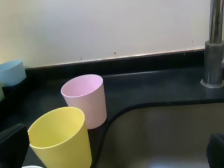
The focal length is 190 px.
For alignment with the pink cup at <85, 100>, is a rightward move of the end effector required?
no
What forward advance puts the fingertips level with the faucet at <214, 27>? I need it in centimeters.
28.0 centimeters
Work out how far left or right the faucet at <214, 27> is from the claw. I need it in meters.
0.178 meters to the right
